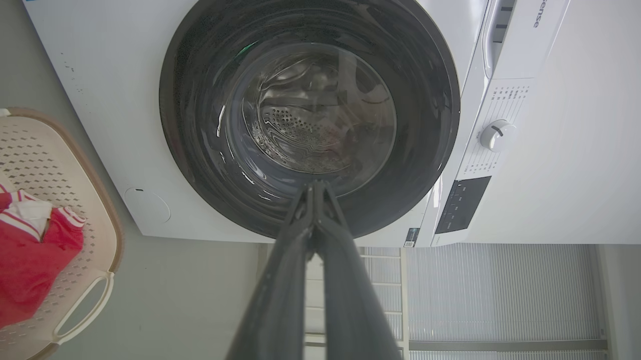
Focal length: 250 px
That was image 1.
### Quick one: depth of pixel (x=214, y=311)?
1106 mm

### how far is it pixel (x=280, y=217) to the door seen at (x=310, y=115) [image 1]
216 mm

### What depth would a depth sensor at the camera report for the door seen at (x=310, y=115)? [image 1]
486 mm

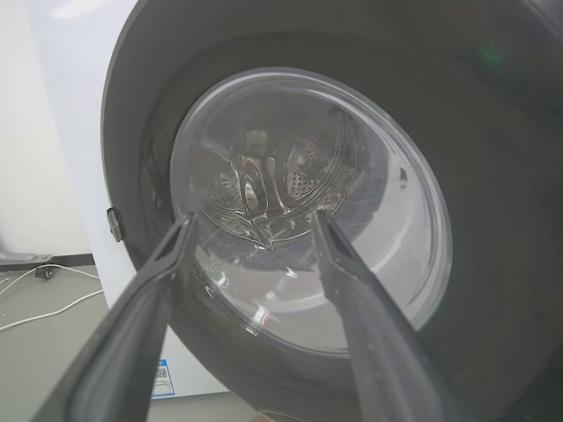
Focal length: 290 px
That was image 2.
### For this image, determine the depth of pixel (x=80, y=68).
328 mm

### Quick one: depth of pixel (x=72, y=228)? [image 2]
995 mm

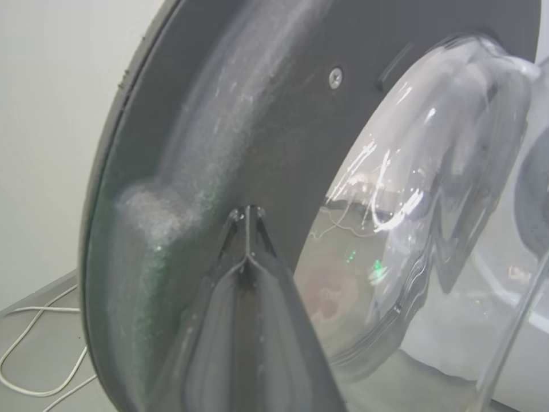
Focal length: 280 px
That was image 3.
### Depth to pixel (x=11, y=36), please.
483 mm

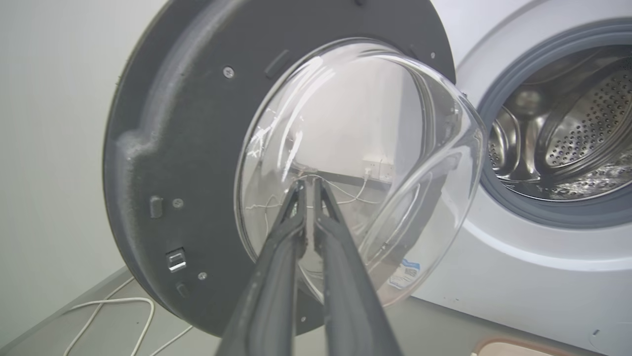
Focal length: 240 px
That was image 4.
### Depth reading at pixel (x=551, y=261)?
454 mm

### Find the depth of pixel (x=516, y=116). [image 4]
699 mm

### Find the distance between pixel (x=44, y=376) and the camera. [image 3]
584 mm

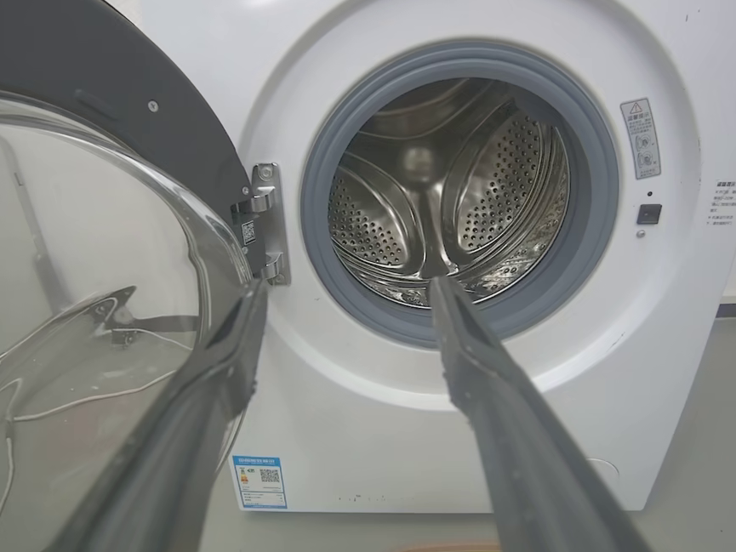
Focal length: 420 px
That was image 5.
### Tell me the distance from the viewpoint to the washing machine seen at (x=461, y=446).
571 mm

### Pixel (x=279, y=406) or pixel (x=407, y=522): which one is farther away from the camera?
pixel (x=407, y=522)

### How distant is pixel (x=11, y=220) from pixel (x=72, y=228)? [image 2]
209 mm

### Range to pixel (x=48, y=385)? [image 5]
249 mm

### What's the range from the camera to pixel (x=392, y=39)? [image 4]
237 mm

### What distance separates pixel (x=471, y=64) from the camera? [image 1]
377 mm

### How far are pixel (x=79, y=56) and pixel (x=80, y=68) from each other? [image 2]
13 mm

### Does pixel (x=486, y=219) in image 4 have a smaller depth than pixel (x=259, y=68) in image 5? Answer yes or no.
no

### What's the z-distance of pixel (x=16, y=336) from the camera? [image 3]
658 mm

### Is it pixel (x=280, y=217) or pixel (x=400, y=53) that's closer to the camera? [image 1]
pixel (x=400, y=53)

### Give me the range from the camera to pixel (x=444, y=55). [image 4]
318 mm

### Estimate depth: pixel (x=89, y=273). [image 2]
1013 mm

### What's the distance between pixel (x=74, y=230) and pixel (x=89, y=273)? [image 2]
166 mm

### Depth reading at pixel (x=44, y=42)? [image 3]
521 mm

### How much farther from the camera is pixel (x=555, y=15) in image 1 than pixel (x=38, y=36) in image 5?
115 mm

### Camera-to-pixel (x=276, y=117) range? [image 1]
495 mm

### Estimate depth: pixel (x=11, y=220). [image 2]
942 mm

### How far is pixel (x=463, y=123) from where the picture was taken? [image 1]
431 mm

